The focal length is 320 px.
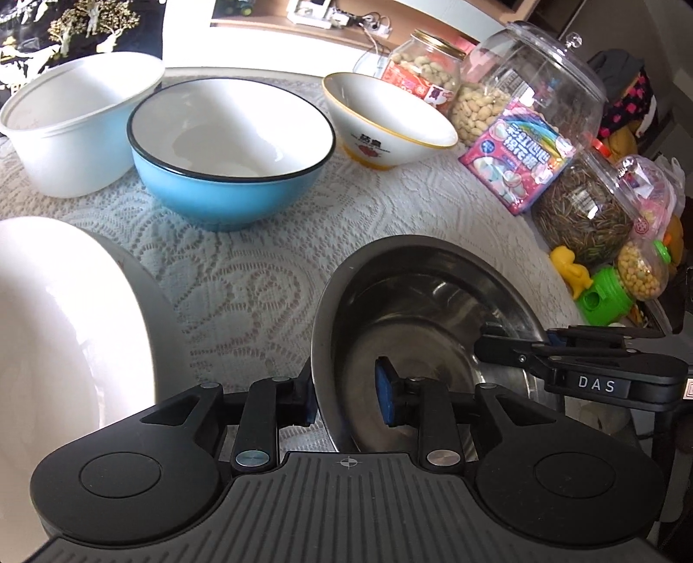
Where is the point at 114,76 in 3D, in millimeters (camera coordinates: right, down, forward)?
(-217, -194, 193)

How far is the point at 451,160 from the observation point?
0.422m

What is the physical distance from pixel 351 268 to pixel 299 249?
0.092 m

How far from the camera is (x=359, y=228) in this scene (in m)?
0.273

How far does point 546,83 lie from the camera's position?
373 millimetres

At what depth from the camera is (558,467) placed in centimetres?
4.9

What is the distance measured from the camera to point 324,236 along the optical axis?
0.834 ft

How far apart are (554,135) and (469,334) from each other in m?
0.340

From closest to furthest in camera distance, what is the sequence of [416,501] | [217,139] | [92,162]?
[416,501] < [92,162] < [217,139]

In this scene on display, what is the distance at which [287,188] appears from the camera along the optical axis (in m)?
0.175

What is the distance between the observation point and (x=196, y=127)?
0.694ft

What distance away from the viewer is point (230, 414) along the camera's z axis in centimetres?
8.9

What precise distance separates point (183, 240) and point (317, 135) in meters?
0.122

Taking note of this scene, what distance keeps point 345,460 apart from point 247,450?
0.022 meters

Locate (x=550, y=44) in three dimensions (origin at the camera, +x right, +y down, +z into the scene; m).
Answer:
(0.324, -0.384, 0.327)

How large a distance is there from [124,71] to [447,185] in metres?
0.384

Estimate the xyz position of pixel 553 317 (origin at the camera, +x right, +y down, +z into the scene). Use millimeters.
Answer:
(234, 37, 312)

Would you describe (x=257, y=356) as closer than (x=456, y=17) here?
Yes

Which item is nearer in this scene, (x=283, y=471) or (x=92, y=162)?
(x=283, y=471)

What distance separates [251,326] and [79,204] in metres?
0.176

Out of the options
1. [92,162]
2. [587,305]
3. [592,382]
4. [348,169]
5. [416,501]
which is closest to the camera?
[416,501]

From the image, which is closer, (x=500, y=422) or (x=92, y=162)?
(x=500, y=422)

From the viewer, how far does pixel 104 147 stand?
6.44 inches
